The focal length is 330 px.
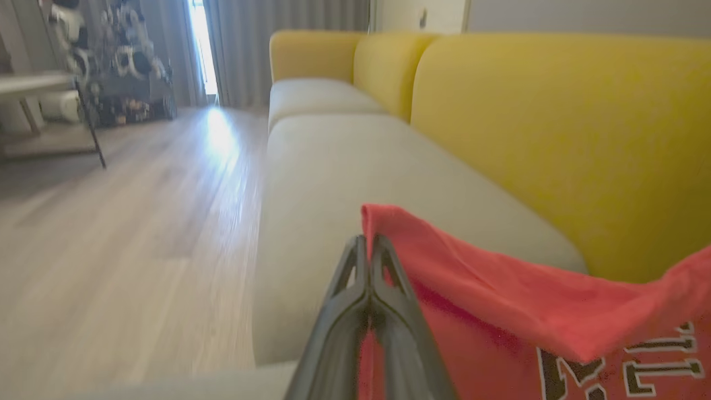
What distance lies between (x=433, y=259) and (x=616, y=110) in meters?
0.61

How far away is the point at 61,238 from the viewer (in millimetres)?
1181

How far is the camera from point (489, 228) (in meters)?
0.58

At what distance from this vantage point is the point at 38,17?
8.803 feet

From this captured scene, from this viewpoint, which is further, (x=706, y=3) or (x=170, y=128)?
(x=170, y=128)

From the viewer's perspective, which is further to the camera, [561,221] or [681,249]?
[561,221]

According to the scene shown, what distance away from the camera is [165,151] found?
2.08 meters

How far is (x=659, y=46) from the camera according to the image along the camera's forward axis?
0.52 meters

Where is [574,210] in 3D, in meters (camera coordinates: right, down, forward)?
(0.426, 0.020, 0.617)

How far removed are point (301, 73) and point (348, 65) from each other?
1.214 feet

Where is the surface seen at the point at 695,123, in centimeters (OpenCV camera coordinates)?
(48.1, -10.9, 43.3)

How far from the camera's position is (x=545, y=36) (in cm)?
78.8

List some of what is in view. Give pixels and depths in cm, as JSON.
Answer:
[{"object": "yellow backrest", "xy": [609, 149], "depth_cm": 54.6}]

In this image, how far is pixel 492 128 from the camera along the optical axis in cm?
87.8

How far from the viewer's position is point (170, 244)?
1.17 m

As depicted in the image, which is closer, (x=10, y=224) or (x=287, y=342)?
(x=287, y=342)

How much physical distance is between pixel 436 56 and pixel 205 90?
282.3cm

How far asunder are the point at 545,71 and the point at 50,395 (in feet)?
4.11
